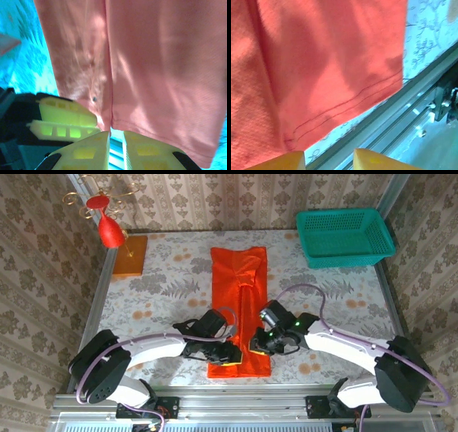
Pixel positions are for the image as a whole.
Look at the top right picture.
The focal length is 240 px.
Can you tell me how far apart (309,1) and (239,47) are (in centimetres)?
3.6

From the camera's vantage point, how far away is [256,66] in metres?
0.09

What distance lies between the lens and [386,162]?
80mm

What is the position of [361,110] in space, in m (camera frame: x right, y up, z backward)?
(0.012, -0.018, -0.168)

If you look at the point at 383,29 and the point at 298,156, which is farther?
the point at 383,29

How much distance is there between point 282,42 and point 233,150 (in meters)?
0.05

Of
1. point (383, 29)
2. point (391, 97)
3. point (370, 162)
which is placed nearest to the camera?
point (370, 162)

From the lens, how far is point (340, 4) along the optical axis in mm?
121

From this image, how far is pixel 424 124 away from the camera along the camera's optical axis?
1.048ft

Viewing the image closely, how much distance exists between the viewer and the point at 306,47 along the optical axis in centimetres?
11.0

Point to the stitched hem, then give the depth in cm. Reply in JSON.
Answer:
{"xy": [341, 105], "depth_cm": 15.0}

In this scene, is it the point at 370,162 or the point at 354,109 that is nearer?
the point at 370,162

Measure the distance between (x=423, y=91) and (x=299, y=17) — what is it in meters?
0.21

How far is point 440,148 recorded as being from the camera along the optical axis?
44.5cm

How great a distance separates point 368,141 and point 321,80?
0.374 feet

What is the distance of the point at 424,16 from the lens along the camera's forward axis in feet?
0.68

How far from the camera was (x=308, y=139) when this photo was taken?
14.1 cm

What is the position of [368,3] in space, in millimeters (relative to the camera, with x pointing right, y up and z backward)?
(14, 47, -136)
